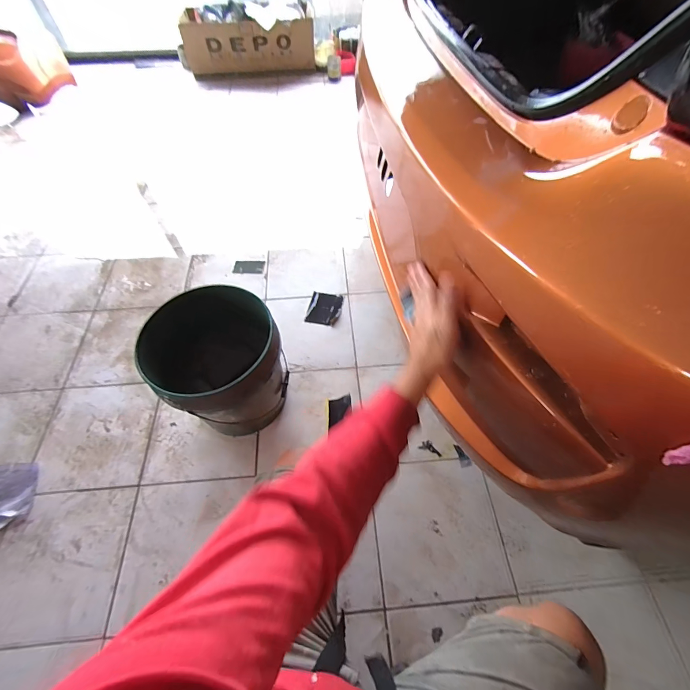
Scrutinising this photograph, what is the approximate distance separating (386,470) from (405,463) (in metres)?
0.514

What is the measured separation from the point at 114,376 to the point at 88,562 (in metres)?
0.504

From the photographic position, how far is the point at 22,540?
779 mm

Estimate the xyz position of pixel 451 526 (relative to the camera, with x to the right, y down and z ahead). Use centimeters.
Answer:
(26.1, 44.7, 79.4)

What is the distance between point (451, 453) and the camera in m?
0.882

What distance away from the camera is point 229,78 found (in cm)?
204.0

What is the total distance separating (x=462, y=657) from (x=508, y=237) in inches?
23.20

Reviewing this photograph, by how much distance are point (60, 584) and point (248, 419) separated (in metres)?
0.548

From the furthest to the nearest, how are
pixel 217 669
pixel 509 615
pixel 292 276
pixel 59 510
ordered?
pixel 292 276 → pixel 59 510 → pixel 509 615 → pixel 217 669

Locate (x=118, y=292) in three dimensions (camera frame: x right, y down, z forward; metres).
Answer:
(-0.842, -0.196, 1.201)

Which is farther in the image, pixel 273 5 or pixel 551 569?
pixel 273 5

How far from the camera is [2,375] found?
1.018 metres

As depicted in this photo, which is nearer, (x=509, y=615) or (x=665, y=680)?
(x=509, y=615)

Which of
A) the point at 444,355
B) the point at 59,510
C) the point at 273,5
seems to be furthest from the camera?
the point at 273,5

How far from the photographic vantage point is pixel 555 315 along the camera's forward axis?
30.4cm

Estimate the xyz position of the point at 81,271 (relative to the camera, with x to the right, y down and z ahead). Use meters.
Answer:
(-0.984, -0.275, 1.210)

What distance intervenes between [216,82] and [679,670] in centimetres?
306.7

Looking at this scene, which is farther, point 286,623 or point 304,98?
point 304,98

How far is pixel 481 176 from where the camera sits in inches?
15.74

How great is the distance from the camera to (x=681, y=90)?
0.235 meters

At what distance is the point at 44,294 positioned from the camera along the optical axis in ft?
3.837

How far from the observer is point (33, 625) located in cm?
71.3

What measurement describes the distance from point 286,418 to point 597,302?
32.17 inches
